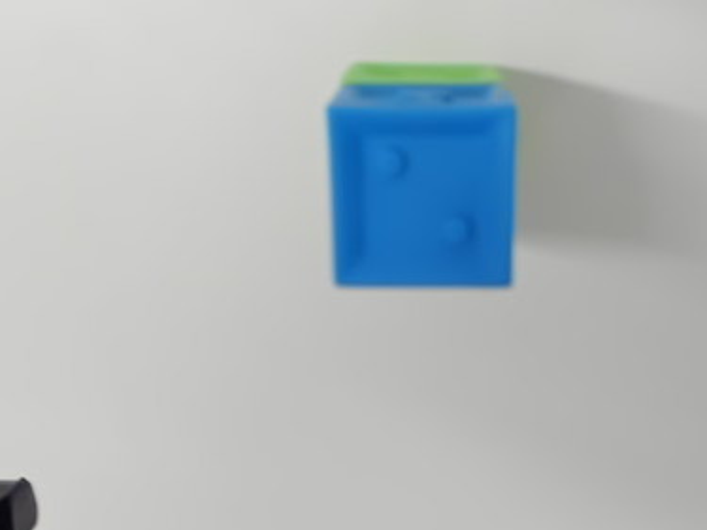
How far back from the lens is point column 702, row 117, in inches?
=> Depth: 13.9 in.
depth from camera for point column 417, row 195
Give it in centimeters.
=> Maybe 27.1 cm.
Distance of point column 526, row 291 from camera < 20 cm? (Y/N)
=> N.
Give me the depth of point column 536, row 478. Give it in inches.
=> Its depth is about 15.8 in.
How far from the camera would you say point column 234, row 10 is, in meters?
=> Around 0.358 m.
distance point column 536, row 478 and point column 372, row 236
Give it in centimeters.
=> My estimate is 17.7 cm.
